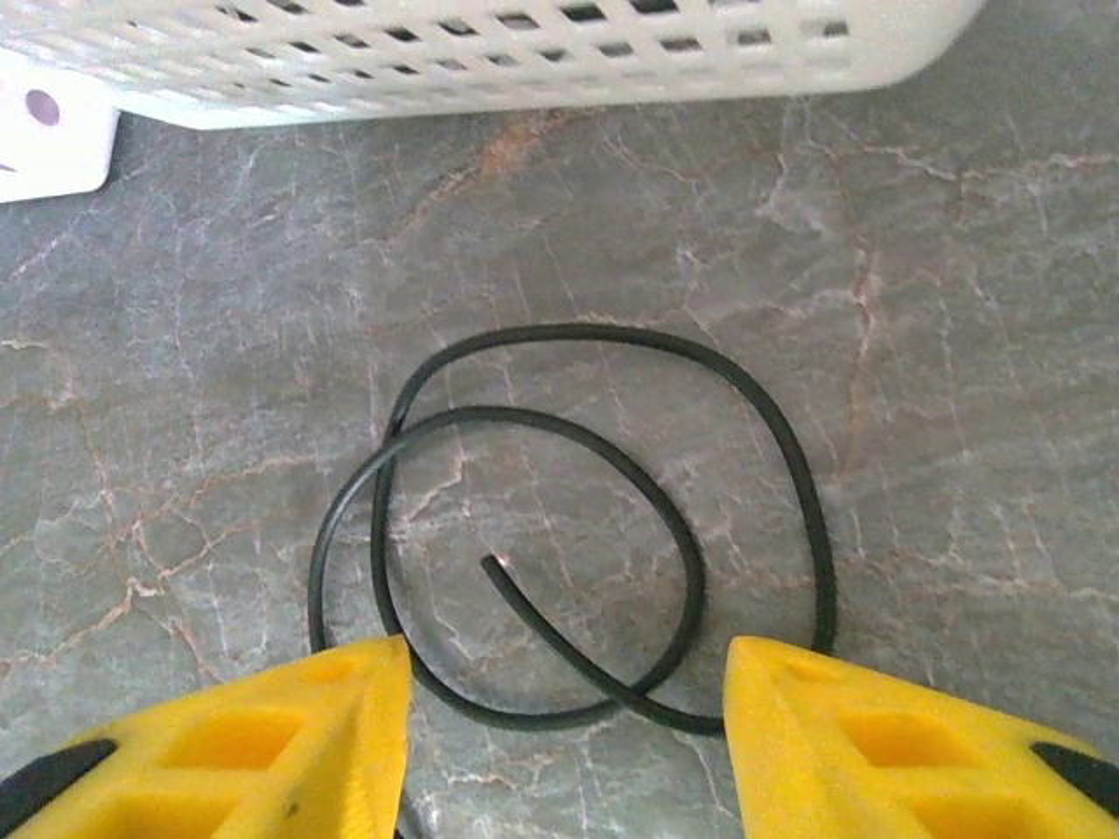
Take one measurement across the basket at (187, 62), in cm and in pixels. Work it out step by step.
Real size ≈ 16.4 cm
Edges: (49, 63), (927, 63)
Size in pixels = 927 - 49 = 878 px
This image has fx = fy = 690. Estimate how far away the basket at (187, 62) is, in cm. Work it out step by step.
Depth = focal length * real size / size in pixels = 690 * 16.4 / 878 = 12.9 cm
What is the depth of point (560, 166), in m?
0.150
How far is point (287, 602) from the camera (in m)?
0.162
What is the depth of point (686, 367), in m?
0.133
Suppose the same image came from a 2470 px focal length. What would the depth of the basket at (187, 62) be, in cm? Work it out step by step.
Depth = focal length * real size / size in pixels = 2470 * 16.4 / 878 = 46.1 cm
